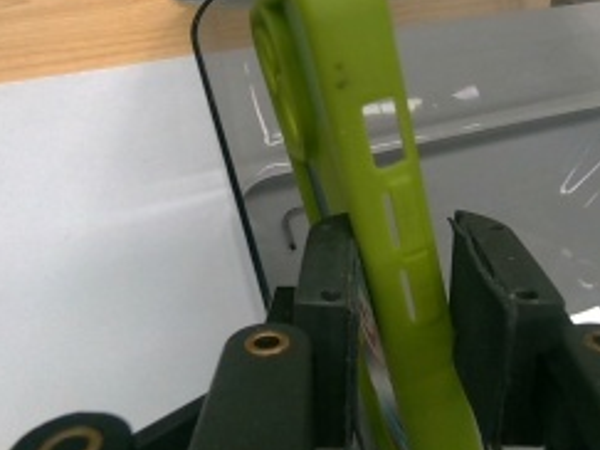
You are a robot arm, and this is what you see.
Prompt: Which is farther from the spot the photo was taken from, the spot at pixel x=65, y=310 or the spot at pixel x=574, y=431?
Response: The spot at pixel x=65, y=310

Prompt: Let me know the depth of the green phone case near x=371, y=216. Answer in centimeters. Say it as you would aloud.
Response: Nine centimetres

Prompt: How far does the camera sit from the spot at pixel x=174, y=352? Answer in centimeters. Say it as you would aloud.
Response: Twenty centimetres

